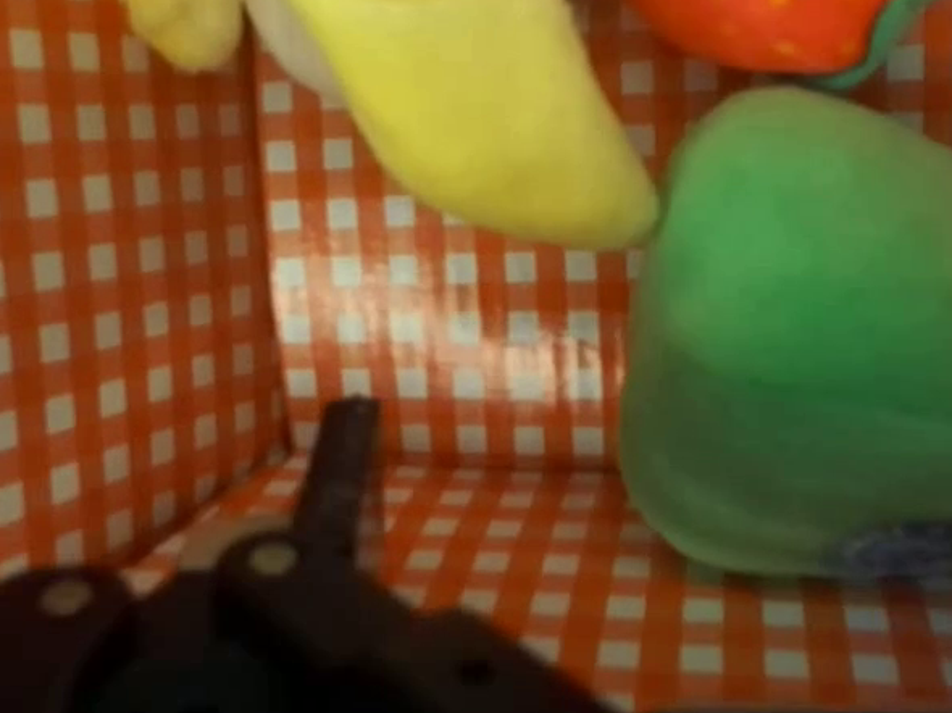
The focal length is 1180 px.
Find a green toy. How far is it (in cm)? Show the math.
Pixel: (873, 315)
Endpoints: (890, 575), (940, 145)
Apparent span = sqrt((940 - 890)^2 + (575 - 145)^2) = 433 px
Actual span ≈ 5.8 cm
Distance from the camera = focal length * actual span / apparent span = 1180 * 5.8 / 433 = 15.8 cm
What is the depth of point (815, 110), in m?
0.157
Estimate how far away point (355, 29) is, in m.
0.140
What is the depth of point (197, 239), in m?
0.200
